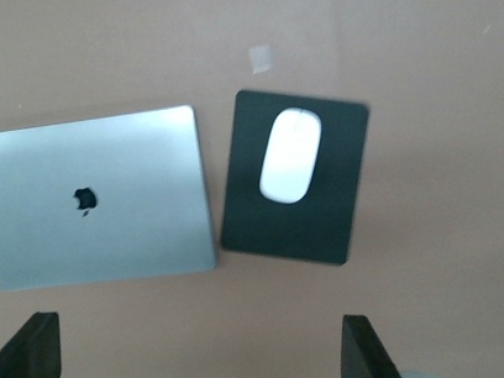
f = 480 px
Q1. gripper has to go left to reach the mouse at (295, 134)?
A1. No

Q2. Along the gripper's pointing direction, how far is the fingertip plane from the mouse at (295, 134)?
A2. 42.5 centimeters

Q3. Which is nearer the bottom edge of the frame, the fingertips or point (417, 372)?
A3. Point (417, 372)

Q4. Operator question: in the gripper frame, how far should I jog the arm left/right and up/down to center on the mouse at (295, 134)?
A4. 8.7 centimeters right, 3.8 centimeters up

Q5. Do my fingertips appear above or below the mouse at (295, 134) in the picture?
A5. Below

